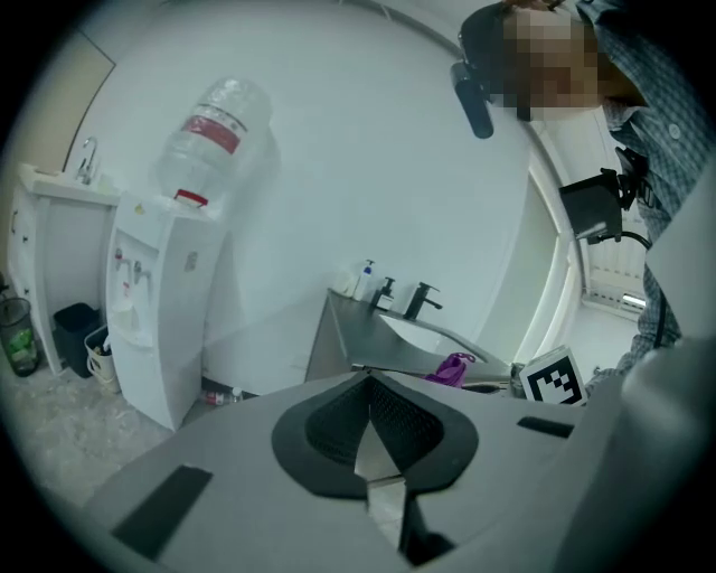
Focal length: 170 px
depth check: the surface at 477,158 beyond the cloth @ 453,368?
Yes
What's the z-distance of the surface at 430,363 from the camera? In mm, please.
337 mm
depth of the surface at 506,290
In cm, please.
122.9 cm
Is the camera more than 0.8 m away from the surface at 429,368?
No
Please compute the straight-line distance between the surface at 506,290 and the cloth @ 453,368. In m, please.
1.541 m
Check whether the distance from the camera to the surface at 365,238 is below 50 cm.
No
